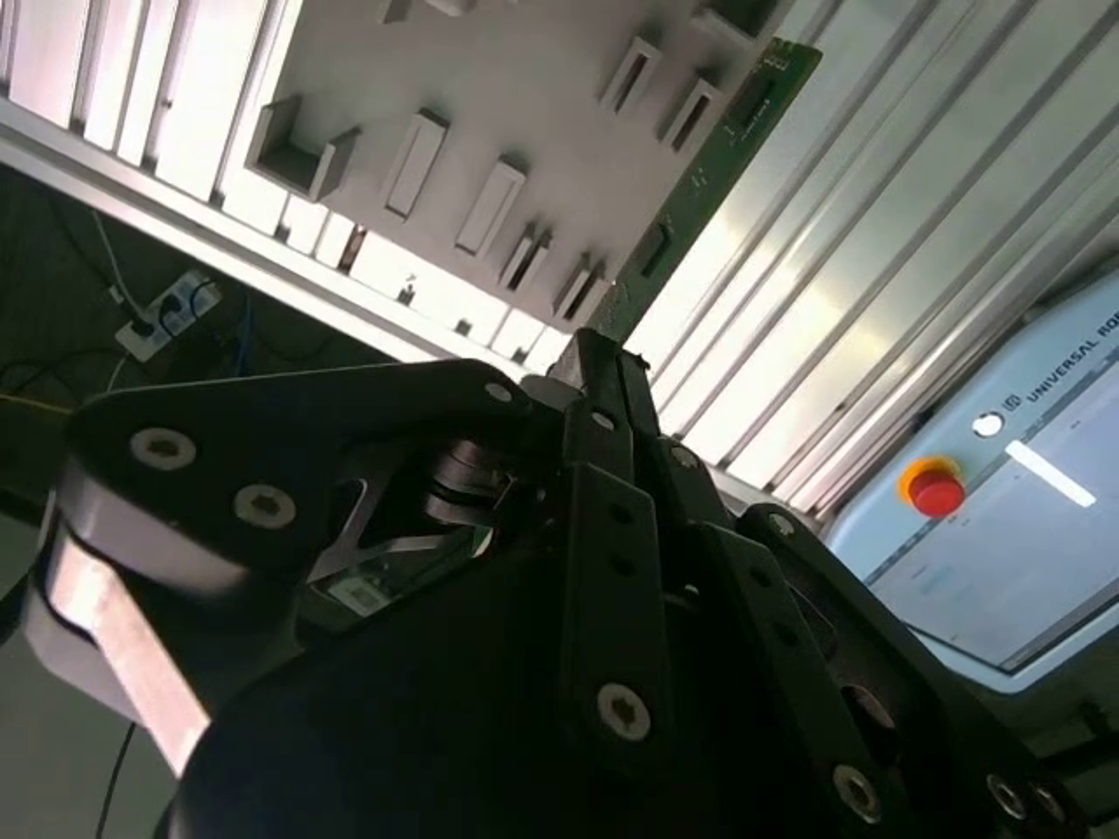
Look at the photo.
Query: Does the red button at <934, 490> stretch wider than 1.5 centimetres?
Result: Yes
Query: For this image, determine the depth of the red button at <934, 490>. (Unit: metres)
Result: Roughly 0.416 metres.
